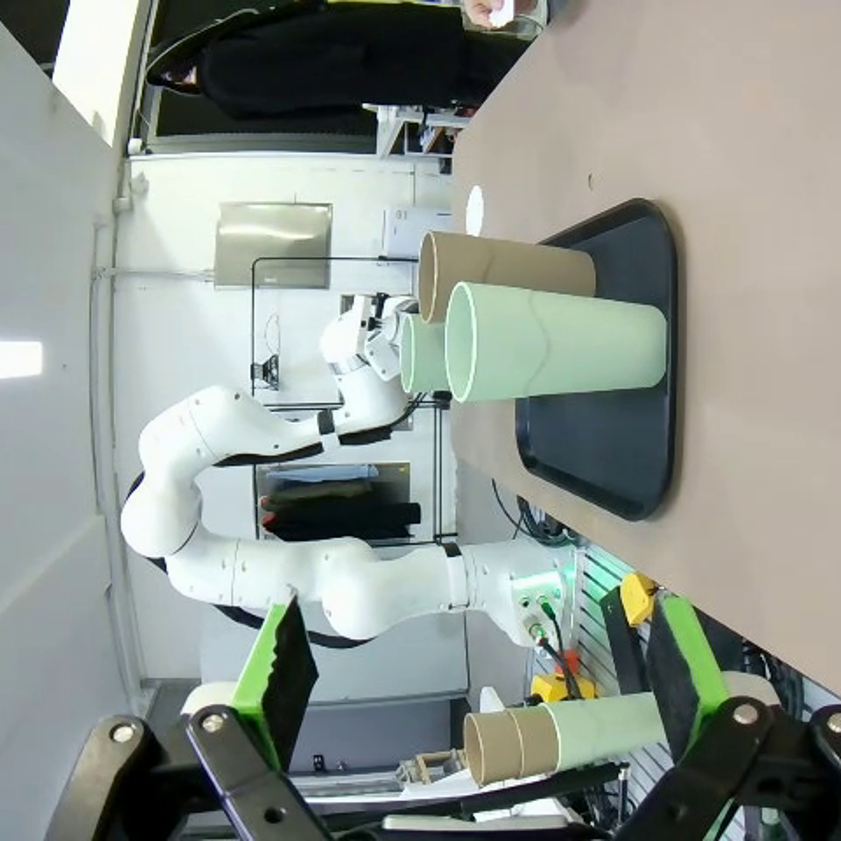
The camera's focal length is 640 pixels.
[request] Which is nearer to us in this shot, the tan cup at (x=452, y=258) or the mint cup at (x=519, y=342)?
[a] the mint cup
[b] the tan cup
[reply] [a]
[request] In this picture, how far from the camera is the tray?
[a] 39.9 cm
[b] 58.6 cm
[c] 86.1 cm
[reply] [b]
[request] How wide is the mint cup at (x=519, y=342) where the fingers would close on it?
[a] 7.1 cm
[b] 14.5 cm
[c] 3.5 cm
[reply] [a]
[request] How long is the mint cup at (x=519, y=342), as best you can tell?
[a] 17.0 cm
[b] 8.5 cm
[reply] [a]
